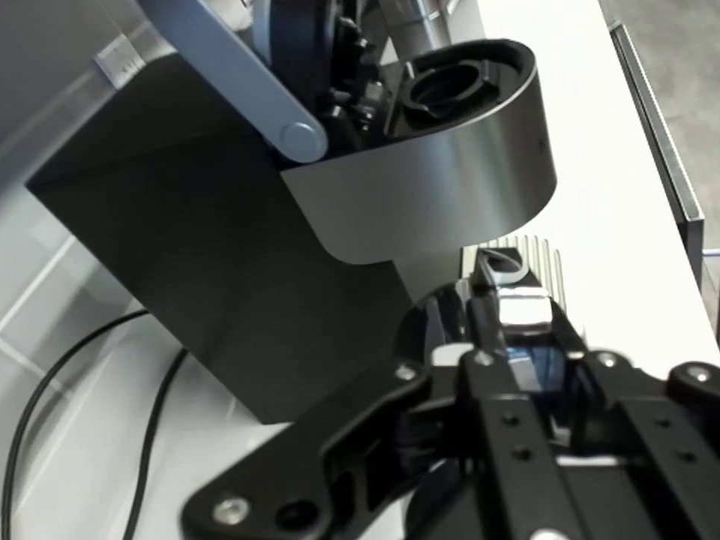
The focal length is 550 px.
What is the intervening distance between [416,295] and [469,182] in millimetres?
122

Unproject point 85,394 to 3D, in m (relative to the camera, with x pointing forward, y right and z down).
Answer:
(0.593, -0.279, 0.128)

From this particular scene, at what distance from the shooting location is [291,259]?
41.1 centimetres

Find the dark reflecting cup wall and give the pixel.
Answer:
[431, 326]

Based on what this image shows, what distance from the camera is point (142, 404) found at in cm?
65.3

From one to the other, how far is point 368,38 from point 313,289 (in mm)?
188

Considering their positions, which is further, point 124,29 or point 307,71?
point 124,29

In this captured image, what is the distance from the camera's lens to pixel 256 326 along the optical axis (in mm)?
475

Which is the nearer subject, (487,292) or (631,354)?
(487,292)

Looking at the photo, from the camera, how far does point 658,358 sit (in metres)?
0.473

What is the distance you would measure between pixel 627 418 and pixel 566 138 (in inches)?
29.07

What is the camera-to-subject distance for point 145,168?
0.375m

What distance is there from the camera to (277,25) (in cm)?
30.6

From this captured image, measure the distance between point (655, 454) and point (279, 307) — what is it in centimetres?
38.4

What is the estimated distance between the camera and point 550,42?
3.243 ft

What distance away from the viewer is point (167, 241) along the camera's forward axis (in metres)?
0.418

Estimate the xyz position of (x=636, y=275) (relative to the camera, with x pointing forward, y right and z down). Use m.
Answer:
(0.547, 0.286, 0.006)

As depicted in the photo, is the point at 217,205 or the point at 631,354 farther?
the point at 631,354
